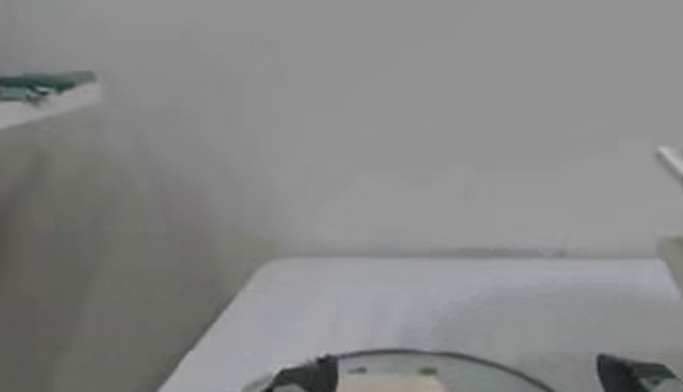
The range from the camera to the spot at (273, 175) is 72 cm.
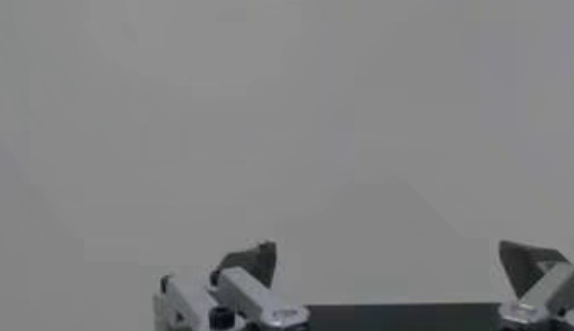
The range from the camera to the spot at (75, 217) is 62 cm.
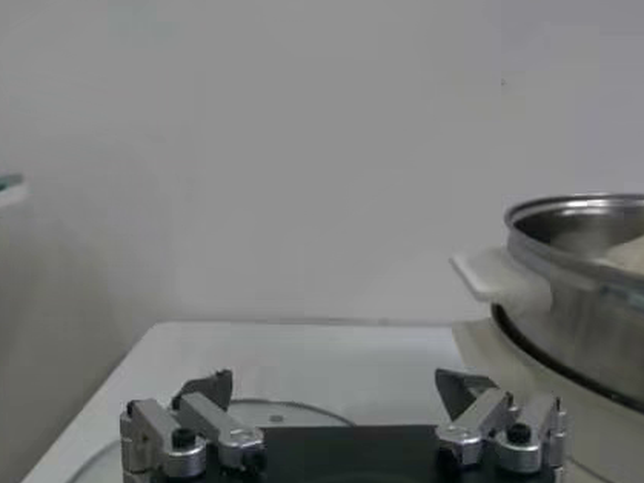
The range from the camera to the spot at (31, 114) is 65 cm.
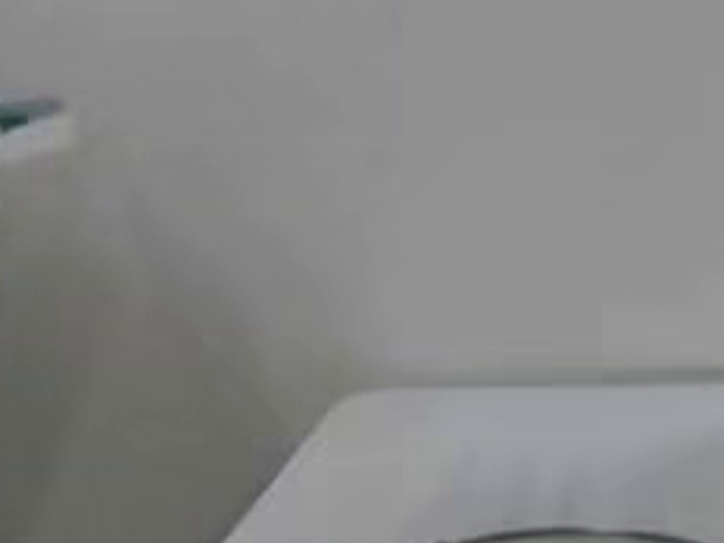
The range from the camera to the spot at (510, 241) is 68 cm.
